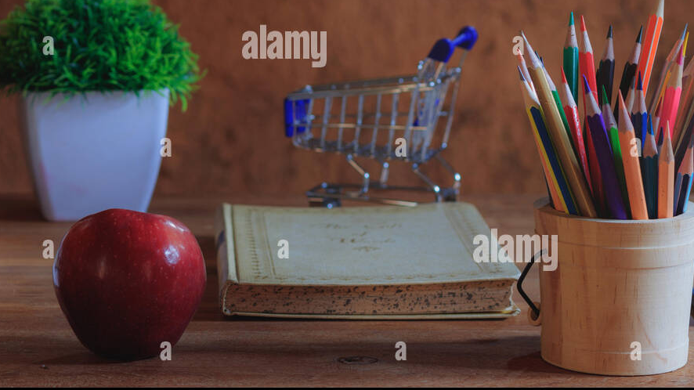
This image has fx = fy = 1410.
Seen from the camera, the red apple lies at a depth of 25.4 inches.
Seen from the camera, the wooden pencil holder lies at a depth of 24.9 inches.
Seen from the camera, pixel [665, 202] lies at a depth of 25.0 inches.
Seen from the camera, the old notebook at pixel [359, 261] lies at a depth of 29.7 inches.
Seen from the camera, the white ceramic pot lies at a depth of 36.0 inches.
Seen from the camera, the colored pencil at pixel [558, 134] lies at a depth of 25.4 inches.
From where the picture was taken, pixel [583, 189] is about 25.3 inches away.
